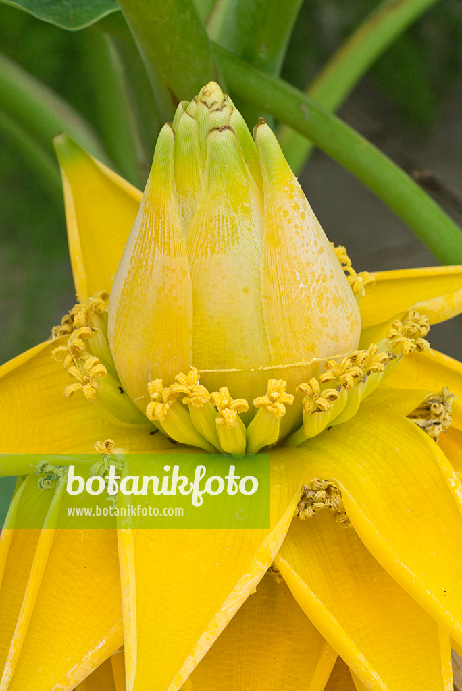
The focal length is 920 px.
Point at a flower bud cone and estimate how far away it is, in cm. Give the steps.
Location: (298, 274)
Endpoints: (263, 123), (309, 374)
Apparent size = sqrt((309 - 263)^2 + (374 - 123)^2) = 255 px
Physical size: about 9.5 cm
Depth = focal length * physical size / apparent size = 920 * 9.5 / 255 = 34.3 cm
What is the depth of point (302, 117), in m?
0.432
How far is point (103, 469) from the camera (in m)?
0.346
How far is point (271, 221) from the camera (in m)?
0.335
